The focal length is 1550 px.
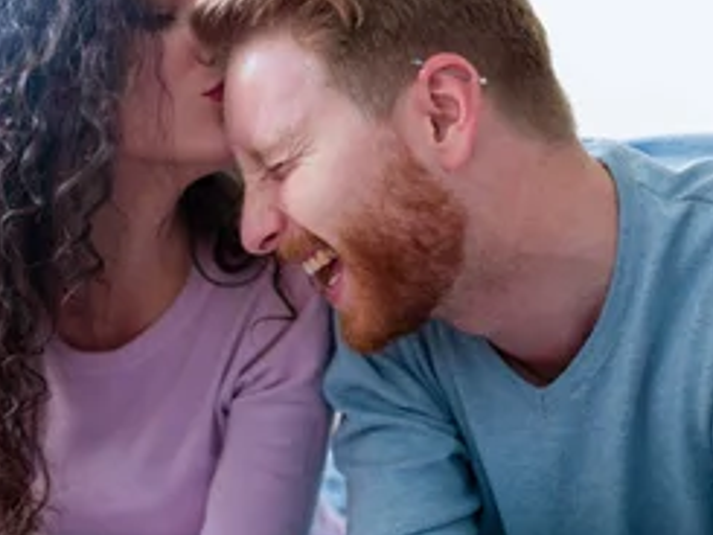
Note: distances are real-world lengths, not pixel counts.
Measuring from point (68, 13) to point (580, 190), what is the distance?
368 mm

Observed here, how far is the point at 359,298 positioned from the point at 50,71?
0.27 metres

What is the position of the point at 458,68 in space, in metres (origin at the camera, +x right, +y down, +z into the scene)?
(0.06, -0.13, 1.00)

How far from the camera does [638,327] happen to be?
39.1 inches

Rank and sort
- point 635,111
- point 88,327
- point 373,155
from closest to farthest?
point 373,155 < point 88,327 < point 635,111

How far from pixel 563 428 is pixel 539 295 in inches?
3.5

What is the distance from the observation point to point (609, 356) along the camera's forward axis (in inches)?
39.4

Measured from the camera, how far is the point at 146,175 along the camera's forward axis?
1143 mm

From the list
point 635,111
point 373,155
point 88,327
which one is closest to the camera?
point 373,155

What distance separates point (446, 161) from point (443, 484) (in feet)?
0.71

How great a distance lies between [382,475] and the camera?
1.04 metres

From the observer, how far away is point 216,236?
1198 millimetres

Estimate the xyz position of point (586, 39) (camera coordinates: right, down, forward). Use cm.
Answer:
(48, -48, 337)

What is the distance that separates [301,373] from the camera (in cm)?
112

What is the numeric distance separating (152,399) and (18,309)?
0.13 m

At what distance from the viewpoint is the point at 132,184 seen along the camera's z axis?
1.14 meters

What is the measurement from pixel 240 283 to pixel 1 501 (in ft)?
0.80

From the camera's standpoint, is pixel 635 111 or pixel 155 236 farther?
pixel 635 111

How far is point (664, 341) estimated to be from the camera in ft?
3.27

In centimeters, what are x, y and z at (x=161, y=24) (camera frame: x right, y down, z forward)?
(-14, -18, 111)

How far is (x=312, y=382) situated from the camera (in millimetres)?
1120

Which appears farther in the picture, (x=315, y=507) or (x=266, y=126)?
(x=315, y=507)
